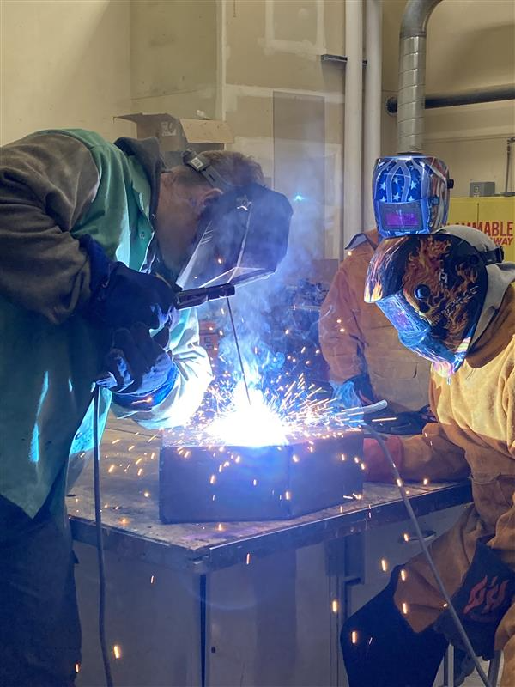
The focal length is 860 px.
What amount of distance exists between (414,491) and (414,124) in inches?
162

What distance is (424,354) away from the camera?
2180mm

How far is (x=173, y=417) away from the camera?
221 centimetres

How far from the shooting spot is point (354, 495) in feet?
6.86

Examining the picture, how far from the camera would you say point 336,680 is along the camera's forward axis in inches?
95.5

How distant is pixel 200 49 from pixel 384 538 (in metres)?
3.75

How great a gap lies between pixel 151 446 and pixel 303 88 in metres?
3.73

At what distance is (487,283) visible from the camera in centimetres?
207

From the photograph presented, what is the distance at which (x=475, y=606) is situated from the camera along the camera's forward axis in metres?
2.13

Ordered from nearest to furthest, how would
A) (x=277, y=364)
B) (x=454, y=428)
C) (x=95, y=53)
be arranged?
1. (x=454, y=428)
2. (x=277, y=364)
3. (x=95, y=53)

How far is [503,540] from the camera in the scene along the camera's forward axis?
6.82ft

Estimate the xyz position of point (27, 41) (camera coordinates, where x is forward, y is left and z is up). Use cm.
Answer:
(493, 132, 174)

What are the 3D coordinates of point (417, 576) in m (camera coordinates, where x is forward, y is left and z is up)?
(2.31, -0.43, -0.63)

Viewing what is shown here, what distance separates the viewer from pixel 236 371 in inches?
123

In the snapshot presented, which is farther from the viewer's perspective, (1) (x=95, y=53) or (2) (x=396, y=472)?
(1) (x=95, y=53)

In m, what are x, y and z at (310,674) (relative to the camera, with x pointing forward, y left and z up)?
(2.34, -0.14, -0.90)

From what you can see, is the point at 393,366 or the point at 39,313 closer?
the point at 39,313

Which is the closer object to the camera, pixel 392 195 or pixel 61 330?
pixel 61 330

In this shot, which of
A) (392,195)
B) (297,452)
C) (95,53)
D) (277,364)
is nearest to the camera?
(297,452)

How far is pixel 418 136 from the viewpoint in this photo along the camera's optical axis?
5809mm

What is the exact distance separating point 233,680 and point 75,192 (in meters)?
1.25

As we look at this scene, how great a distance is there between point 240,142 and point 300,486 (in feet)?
12.3

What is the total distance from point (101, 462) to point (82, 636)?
463mm
